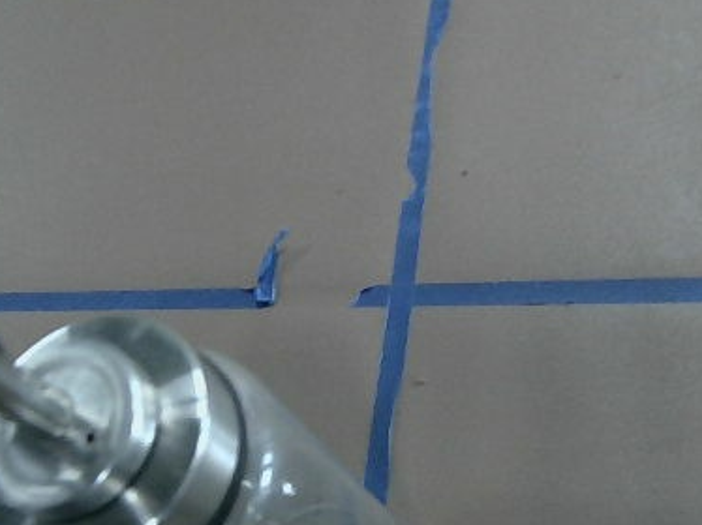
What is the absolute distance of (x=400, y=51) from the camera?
0.414 m

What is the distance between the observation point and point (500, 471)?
30.1cm

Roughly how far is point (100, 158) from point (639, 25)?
260 millimetres

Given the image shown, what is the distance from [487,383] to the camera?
1.045 ft

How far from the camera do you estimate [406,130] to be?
390 millimetres

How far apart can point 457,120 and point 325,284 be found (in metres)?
0.093

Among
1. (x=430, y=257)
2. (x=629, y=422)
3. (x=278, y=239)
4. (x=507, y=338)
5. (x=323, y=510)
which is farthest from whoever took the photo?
(x=278, y=239)

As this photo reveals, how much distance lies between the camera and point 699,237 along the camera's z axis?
0.323 m

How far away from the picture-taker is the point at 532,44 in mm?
393

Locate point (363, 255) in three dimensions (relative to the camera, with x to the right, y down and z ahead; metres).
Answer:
(0.005, -0.003, 0.363)

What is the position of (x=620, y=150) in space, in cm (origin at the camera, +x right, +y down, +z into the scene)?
(10.7, -4.4, 35.2)

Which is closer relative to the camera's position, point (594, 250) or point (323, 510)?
point (323, 510)

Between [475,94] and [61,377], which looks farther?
[475,94]

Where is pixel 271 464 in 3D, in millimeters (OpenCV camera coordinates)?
(-17, 42, 178)

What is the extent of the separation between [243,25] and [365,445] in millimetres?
242

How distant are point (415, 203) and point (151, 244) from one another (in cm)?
12.5

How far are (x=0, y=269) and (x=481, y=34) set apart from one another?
254 millimetres

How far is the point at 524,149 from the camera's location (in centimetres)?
36.6

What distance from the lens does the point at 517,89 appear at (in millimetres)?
383

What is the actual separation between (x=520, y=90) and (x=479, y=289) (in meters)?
0.097

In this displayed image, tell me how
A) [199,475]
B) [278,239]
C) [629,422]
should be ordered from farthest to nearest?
[278,239] > [629,422] > [199,475]

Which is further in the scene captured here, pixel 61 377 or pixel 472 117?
pixel 472 117

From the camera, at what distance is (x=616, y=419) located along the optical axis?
11.75 inches
